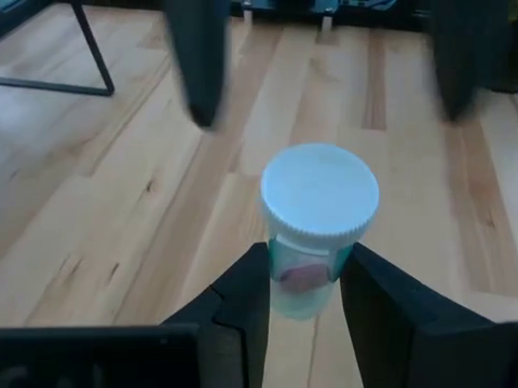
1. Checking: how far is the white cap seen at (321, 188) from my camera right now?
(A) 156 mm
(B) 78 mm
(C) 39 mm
(B) 78 mm
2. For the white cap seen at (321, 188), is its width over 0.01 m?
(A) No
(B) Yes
(B) Yes
